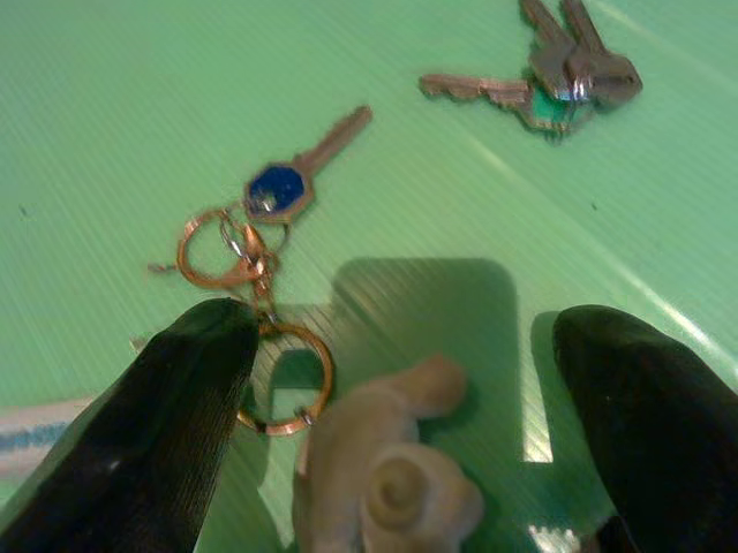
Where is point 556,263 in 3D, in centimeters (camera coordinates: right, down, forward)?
(4.5, -0.3, 11.6)

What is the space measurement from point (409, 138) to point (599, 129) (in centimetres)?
5.1

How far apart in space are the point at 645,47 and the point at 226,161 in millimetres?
125

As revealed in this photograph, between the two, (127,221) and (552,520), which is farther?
(127,221)

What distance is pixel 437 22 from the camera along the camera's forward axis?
0.146 m

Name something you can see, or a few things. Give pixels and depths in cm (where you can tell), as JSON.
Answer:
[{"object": "beige snail-shaped charm", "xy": [388, 478], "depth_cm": 8.4}, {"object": "copper ring", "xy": [288, 375]}, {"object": "blue-headed key", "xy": [288, 180], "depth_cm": 12.9}]

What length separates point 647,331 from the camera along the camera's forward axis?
8.1cm

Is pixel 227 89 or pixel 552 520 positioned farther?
pixel 227 89

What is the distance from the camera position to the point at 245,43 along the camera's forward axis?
0.157 m

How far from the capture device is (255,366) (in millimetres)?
117

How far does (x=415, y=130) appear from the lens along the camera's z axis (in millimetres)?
134

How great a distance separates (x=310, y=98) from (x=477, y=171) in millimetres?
57

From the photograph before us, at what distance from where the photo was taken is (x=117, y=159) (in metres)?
0.149

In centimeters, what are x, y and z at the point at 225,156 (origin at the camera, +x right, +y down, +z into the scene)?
(-4.4, -3.6, 14.1)

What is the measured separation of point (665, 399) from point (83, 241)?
0.150 metres

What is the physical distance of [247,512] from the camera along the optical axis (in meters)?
0.107

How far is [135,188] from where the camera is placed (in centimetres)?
14.3
